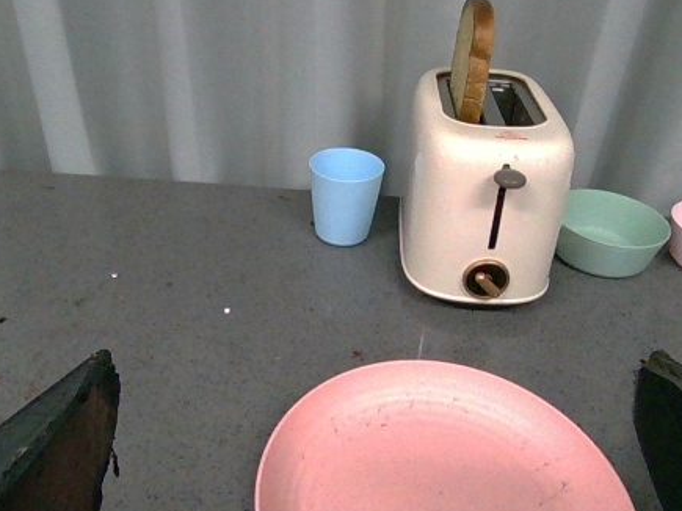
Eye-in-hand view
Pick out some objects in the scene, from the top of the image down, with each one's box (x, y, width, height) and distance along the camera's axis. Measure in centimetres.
1. cream toaster: [400, 69, 174, 237]; 51.1 cm
2. blue cup: [309, 147, 77, 99]; 61.0 cm
3. green bowl: [557, 190, 114, 87]; 70.4 cm

